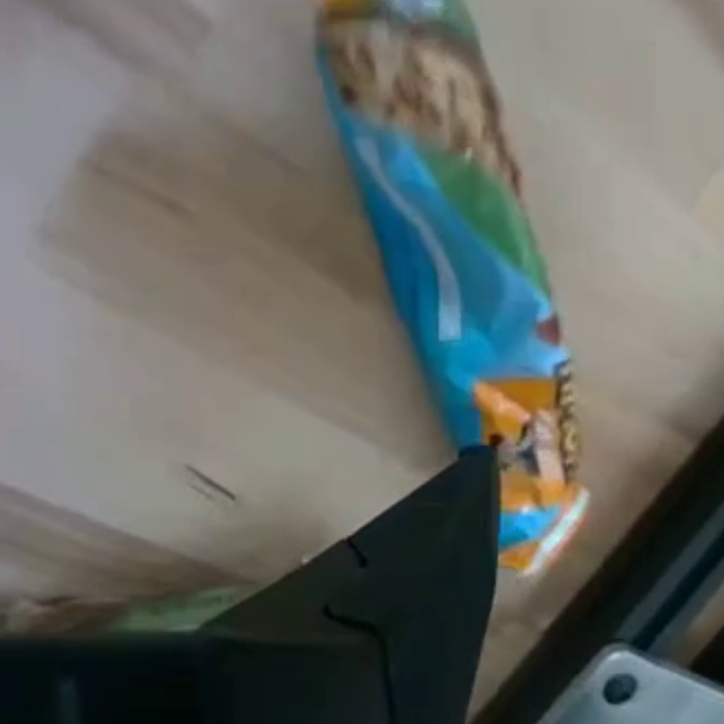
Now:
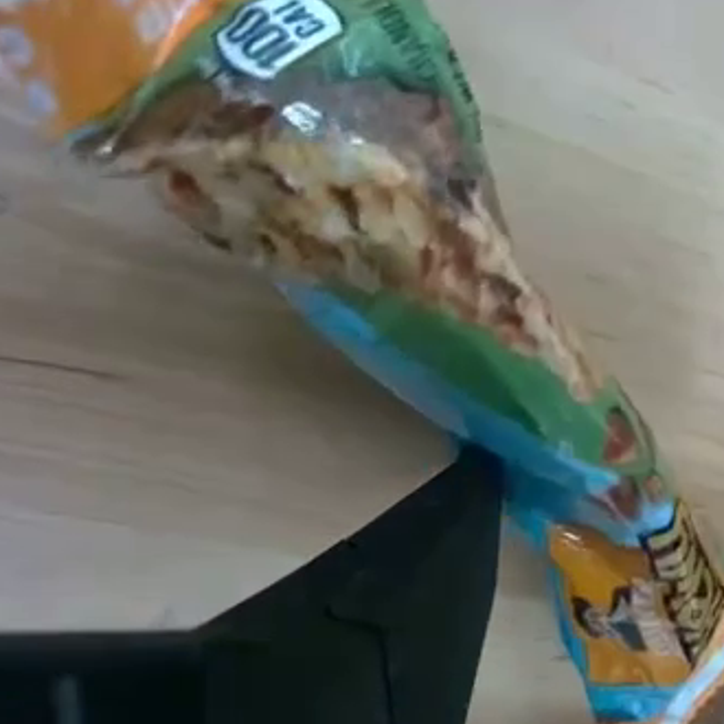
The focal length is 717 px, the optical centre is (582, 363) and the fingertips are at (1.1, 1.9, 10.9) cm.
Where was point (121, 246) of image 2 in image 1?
[224, 130]
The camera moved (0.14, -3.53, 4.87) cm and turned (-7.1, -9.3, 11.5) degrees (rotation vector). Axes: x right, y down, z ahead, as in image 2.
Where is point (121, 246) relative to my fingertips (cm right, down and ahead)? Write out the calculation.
Match in image 1: (224, 130)
Lens distortion: small
With the camera's turn undone = (224, 130) rotated by (7.1, 9.3, -11.5) degrees = (302, 112)
Disparity in x = 302 - 121 = 181 px
Pixels from centre = 302 - 582 = -280 px
Depth = (focal length * move right - pixels from centre * move ahead) / disparity = (717 * 0.14 - (-280) * 4.87) / 181 = (100.38 - (-1363.6)) / 181 = 1463.98 / 181 = 8.1 cm
Right of the camera = (x - centre x) * depth / focal length = (121 - 582) * 8.1 / 717 = -5.2 cm
Down from the camera = (y - centre y) * depth / focal length = (246 - 363) * 8.1 / 717 = -1.3 cm
Offset = (right, down, depth) - fingertips = (-5.2, -1.3, 8.1) - (1.1, 1.9, 10.9) = (-6.3, -3.2, -2.8) cm
Between the fingers? no
